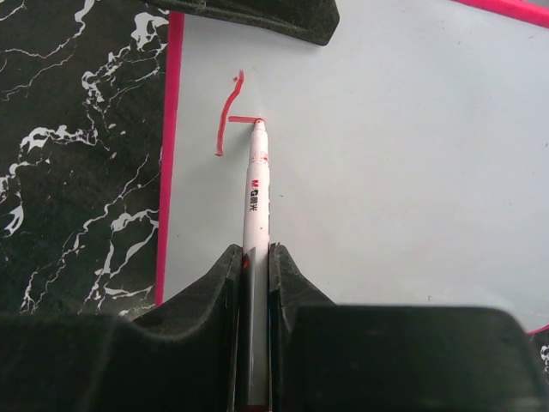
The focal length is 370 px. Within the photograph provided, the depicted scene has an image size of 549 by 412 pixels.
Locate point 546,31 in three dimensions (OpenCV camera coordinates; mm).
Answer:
(115, -74, 156)

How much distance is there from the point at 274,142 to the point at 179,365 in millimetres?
148

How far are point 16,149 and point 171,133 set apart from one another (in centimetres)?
23.9

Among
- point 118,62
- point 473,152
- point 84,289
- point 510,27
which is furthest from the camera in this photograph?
point 118,62

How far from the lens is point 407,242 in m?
0.262

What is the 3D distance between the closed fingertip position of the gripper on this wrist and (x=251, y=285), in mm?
27

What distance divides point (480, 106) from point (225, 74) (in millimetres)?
125

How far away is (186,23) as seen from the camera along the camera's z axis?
14.4 centimetres

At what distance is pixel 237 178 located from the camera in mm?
202

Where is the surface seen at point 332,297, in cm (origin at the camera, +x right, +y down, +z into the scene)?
(4.8, 7.7, 31.1)

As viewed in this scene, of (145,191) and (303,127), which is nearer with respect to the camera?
(303,127)

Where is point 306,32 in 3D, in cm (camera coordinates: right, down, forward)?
(1.2, -6.7, 14.3)

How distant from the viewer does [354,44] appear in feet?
0.506

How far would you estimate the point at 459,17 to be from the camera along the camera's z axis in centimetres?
14.9

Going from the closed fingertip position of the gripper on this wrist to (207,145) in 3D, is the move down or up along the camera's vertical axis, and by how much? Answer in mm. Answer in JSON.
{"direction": "up", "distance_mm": 49}

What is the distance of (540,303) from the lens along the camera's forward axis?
36.1 centimetres

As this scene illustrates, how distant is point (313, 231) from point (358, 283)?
0.085 m

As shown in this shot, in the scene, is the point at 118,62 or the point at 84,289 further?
the point at 118,62

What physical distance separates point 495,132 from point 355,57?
0.093 m

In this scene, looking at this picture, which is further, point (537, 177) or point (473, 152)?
point (537, 177)

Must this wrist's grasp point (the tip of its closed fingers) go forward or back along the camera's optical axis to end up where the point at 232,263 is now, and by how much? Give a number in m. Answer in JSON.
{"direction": "back", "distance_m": 0.027}

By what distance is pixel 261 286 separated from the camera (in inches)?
4.85

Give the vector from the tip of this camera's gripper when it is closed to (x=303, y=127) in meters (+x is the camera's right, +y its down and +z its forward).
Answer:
(0.022, -0.057, 0.033)

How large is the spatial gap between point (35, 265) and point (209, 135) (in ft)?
0.820

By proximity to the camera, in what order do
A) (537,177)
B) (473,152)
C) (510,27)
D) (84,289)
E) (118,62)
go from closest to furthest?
1. (510,27)
2. (473,152)
3. (537,177)
4. (84,289)
5. (118,62)

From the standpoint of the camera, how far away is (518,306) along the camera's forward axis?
1.190 feet

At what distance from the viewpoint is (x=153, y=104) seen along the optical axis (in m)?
0.365
